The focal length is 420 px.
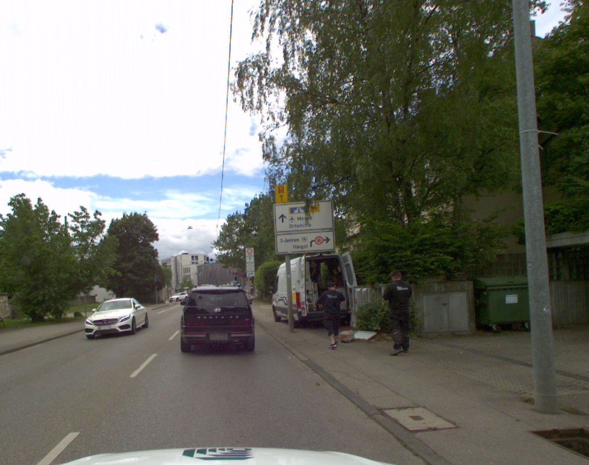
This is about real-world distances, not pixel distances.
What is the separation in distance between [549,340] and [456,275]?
7.15 meters

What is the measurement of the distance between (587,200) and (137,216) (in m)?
47.1

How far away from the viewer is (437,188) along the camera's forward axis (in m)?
13.4

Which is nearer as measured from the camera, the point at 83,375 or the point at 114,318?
the point at 83,375

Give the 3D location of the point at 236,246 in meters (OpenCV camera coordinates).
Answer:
(-7.70, 1.81, 54.86)

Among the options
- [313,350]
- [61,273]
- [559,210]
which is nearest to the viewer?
[313,350]

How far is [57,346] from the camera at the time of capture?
12363 millimetres

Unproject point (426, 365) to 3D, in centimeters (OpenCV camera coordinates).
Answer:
(226, 236, 785)

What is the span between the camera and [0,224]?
2020 centimetres

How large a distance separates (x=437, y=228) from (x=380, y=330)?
121 inches

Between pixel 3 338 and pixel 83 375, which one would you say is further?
pixel 3 338

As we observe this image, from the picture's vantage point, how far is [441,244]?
40.6ft

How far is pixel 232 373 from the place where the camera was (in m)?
7.44

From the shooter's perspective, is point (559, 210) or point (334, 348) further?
point (559, 210)

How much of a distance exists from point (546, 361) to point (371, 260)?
28.9ft

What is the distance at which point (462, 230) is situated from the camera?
1229 centimetres

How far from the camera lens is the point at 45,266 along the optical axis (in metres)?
21.4

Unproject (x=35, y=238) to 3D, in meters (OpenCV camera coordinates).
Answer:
(-13.87, 0.19, 20.62)

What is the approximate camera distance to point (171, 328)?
1684 cm

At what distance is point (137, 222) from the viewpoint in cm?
4951

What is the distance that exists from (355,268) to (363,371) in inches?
282

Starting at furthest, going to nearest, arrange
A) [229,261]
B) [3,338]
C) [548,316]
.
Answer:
[229,261] → [3,338] → [548,316]

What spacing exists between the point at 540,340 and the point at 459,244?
23.6 ft
